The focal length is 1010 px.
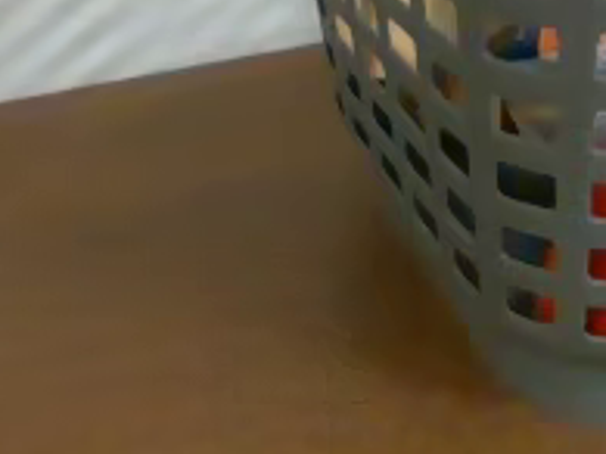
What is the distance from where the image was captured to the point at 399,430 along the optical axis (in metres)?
0.353

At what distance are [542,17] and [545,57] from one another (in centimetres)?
1.7

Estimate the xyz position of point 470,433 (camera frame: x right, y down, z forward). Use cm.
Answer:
(5.4, 6.9, 35.0)

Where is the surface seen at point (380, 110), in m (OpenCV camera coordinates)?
(0.028, -0.045, 0.395)

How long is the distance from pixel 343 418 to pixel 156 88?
0.304 meters

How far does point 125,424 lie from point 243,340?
0.197ft

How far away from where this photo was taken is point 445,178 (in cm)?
33.4

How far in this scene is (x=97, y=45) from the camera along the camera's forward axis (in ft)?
1.990

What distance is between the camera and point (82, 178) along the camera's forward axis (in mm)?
516

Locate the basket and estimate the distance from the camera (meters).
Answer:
(421,94), 0.326 meters

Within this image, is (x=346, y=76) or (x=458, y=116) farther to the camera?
(x=346, y=76)

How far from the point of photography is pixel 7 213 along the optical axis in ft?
1.621

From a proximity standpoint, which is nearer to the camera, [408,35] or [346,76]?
[408,35]

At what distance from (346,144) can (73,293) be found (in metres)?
0.171

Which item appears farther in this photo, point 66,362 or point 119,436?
point 66,362

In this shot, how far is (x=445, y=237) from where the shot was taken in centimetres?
35.8

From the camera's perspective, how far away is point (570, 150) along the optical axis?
10.87 inches

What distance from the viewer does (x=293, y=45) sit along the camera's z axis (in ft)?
2.111
